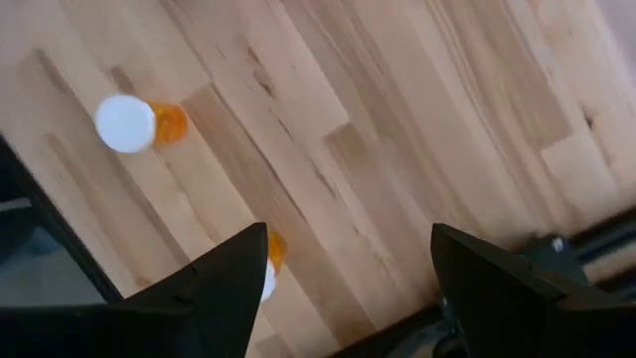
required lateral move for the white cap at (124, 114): Left.
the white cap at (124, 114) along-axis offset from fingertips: 159mm.
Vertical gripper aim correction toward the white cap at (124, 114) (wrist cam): Up.
